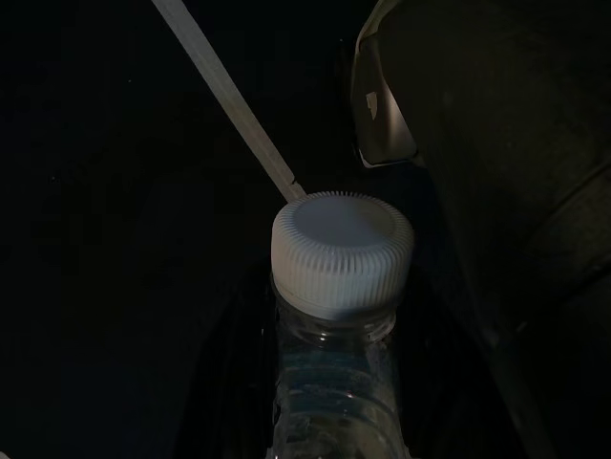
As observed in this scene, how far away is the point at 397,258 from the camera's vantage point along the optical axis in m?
0.071

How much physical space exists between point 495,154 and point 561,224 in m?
0.024

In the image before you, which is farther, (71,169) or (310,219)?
(71,169)

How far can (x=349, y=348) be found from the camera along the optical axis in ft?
0.238

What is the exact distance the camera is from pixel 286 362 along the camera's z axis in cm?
7.3

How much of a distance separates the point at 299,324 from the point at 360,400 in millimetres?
18

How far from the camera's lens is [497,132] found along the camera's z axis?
9.7 centimetres

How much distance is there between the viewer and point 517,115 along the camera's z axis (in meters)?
0.092

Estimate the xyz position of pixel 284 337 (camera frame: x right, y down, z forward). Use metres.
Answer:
(-0.004, 0.021, 0.074)

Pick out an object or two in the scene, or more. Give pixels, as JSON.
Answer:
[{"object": "bottle", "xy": [336, 383]}]

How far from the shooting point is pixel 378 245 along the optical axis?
0.071m

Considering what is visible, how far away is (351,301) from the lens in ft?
0.230

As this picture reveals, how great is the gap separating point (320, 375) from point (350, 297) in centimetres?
1.6

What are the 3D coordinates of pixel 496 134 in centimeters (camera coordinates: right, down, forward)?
(4.7, -2.4, 9.7)

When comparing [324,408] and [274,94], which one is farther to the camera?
[274,94]

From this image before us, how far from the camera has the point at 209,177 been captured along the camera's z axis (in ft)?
1.279
